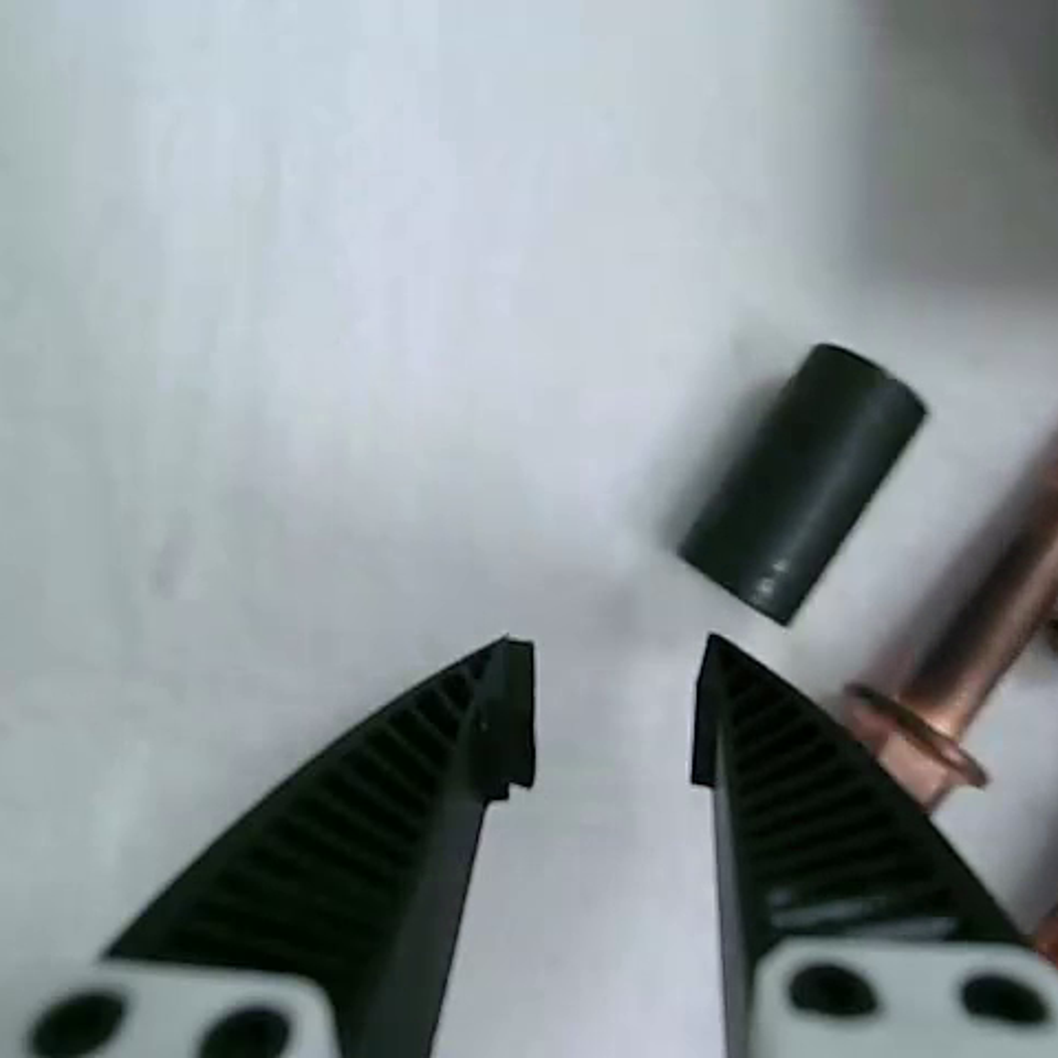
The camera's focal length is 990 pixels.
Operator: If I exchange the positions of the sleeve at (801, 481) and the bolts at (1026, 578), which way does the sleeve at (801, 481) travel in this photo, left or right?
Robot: right
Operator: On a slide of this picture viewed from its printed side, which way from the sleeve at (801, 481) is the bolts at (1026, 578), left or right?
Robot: right
